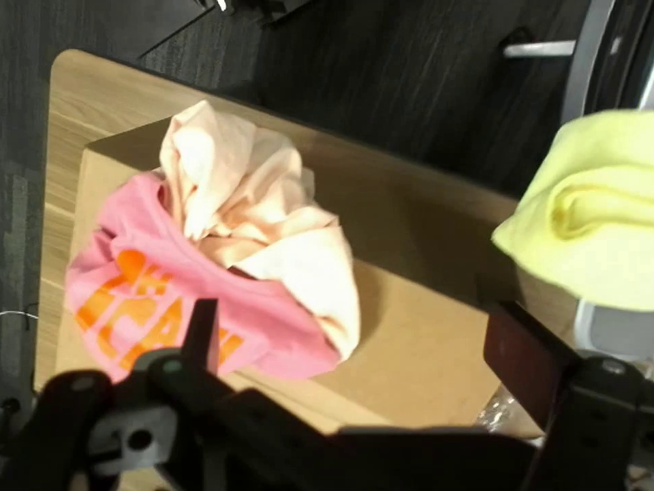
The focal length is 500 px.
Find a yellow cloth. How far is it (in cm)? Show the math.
Location: (626, 211)
Endpoints: (592, 114), (592, 303)
Apparent size = 303 - 114 = 189 px
Real size ≈ 11.4 cm
Depth = focal length × real size / apparent size = 500 × 11.4 / 189 = 30.2 cm
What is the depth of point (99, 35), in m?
1.526
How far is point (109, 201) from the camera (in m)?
0.455
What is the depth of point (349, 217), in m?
0.538
